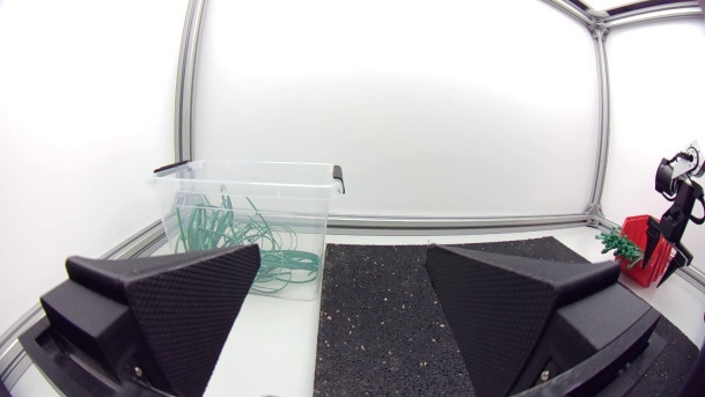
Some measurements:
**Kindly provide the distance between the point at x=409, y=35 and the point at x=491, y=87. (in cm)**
25.8 cm

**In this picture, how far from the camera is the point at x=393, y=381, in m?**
0.215 m

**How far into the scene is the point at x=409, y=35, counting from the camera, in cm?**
54.2 cm

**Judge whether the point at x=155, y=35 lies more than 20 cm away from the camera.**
yes

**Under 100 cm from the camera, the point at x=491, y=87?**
yes

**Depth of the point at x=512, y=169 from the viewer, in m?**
0.646 m

